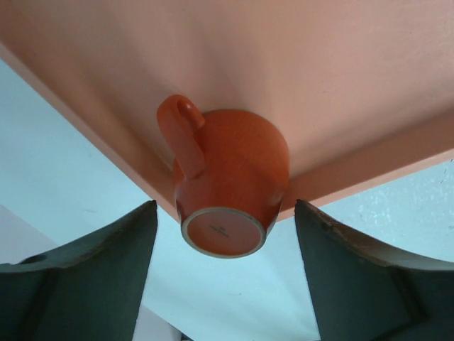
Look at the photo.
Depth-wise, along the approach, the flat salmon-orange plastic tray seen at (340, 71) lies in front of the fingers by 3.5 centimeters.
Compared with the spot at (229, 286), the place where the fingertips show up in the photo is higher.
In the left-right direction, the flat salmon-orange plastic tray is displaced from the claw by 5.5 centimeters to the right.
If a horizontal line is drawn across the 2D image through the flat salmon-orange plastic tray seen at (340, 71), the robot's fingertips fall below it.
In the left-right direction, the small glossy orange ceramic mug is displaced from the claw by 0.3 centimeters to the right.
